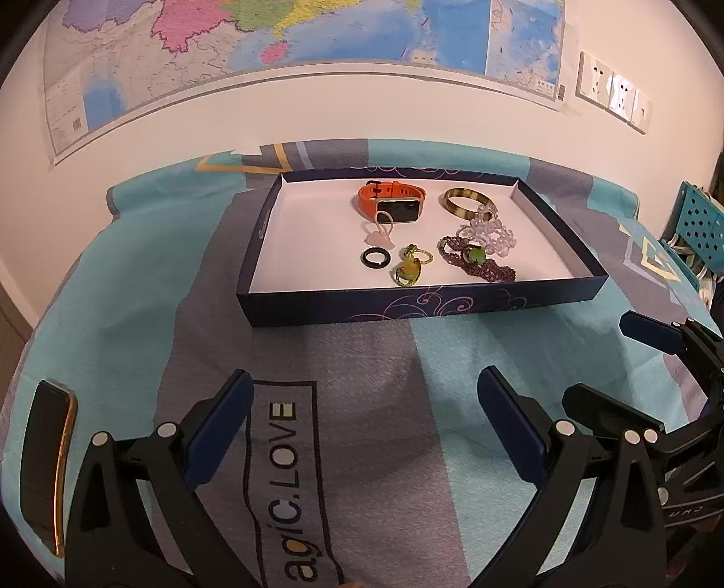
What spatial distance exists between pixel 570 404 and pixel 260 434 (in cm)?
15.4

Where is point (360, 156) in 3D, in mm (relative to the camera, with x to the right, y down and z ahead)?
(-4, -177, 333)

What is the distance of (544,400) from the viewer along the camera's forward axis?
140 mm

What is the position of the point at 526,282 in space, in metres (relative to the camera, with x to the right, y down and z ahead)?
(0.112, -0.006, 0.168)

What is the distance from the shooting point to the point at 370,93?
0.293 meters

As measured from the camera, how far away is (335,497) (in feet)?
0.351

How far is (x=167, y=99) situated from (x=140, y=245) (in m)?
0.219

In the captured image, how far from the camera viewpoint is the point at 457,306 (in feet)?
0.586

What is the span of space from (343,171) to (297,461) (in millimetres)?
277

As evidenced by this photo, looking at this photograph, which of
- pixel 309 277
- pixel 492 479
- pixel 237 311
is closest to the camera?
pixel 492 479

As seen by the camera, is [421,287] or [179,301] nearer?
[421,287]

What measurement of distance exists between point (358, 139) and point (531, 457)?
0.374m

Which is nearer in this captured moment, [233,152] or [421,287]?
[421,287]

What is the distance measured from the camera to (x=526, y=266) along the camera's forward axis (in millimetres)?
225

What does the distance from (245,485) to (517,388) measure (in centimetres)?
16.5

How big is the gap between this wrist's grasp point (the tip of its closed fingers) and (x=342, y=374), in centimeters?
3.1

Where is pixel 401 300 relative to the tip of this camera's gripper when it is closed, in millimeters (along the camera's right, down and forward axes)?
(23, -29, 38)

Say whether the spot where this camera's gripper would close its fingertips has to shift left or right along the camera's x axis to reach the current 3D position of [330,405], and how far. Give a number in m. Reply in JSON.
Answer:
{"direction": "left", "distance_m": 0.018}

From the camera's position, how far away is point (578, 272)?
0.706 feet

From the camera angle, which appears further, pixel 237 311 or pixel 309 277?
pixel 309 277

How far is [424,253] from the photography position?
0.230m

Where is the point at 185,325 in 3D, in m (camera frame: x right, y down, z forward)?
(-0.130, 0.025, 0.171)

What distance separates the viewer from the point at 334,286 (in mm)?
201

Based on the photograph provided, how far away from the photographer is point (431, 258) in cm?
22.4

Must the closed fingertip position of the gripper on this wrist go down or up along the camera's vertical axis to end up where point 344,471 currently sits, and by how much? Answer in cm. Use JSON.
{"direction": "down", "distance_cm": 5.4}

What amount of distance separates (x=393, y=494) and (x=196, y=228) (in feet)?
0.977

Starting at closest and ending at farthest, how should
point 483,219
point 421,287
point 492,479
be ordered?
point 492,479 < point 421,287 < point 483,219
